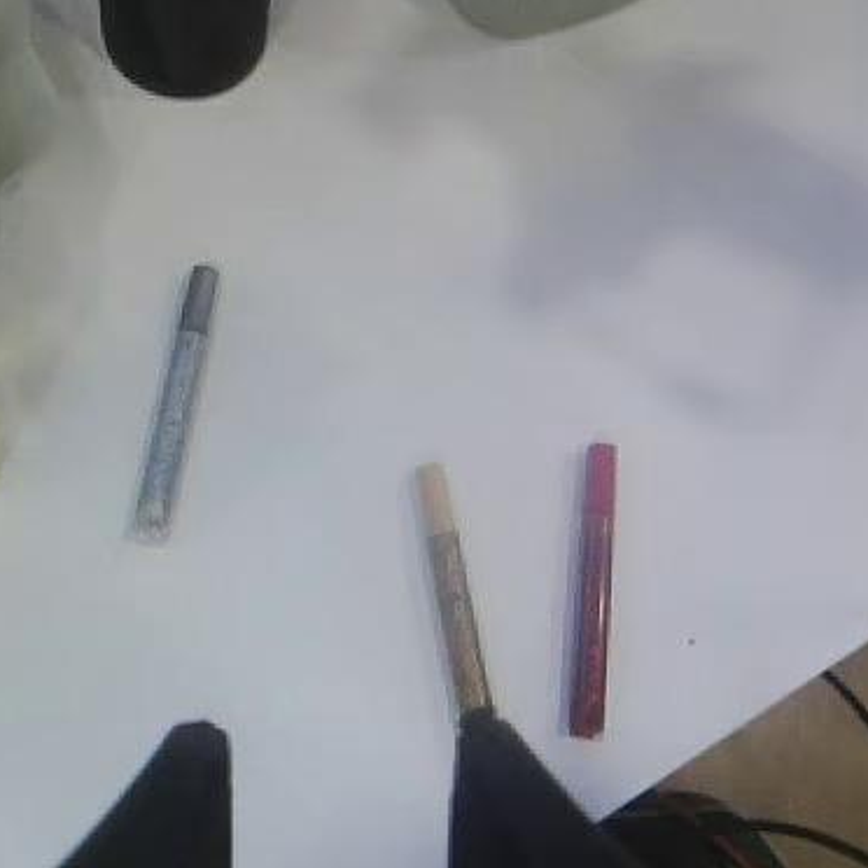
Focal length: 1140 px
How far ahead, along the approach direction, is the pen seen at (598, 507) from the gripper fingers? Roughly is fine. Roughly 0.36 meters.
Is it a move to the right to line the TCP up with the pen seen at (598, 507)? yes
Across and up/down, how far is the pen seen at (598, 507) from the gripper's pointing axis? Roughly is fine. Right by 0.11 meters, down by 0.11 meters.
